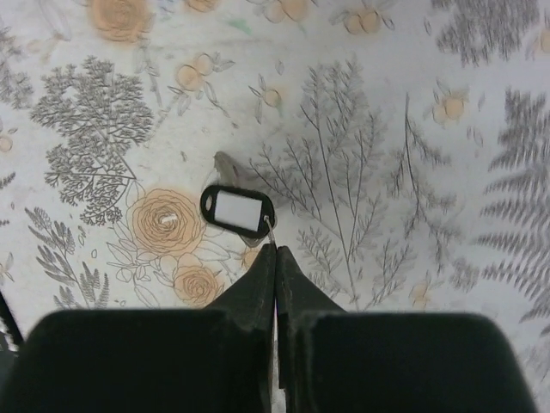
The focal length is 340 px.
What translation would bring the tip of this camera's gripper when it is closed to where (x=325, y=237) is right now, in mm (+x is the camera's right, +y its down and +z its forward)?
(27, -3, 41)

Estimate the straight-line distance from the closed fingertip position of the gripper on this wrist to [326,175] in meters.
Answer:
0.055

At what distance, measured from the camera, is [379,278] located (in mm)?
198

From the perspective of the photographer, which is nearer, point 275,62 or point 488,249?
point 275,62

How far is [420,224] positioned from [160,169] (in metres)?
0.145

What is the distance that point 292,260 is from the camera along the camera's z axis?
0.121m

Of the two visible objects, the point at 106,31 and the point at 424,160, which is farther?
the point at 424,160

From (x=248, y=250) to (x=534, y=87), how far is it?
0.560ft

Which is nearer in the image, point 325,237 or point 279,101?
point 279,101

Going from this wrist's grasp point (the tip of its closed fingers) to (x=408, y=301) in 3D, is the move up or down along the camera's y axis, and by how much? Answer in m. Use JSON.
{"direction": "down", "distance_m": 0.037}

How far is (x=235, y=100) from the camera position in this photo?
0.167 meters

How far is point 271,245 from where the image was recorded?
0.143 meters

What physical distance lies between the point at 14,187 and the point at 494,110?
25.5 cm

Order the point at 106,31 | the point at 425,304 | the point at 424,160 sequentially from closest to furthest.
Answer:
the point at 106,31 < the point at 424,160 < the point at 425,304

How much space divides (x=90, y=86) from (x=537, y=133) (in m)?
0.230

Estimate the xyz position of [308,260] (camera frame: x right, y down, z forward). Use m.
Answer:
(0.018, 0.029, 0.194)

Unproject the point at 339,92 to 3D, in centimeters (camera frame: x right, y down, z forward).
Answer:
(3.0, -5.9, 16.7)

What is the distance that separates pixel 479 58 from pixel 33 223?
0.249 meters

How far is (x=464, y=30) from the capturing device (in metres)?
0.160

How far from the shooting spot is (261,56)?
162 millimetres

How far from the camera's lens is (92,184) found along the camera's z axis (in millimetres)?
178

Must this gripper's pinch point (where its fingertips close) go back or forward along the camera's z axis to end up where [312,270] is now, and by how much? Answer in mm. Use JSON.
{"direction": "forward", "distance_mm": 46}

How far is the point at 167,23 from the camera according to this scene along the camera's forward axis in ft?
0.514

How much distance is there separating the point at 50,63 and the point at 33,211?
0.256ft

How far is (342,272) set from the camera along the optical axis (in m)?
0.196

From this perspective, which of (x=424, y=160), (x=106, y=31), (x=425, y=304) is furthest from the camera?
(x=425, y=304)

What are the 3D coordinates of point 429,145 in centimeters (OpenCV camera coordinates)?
(7.9, -3.4, 17.6)
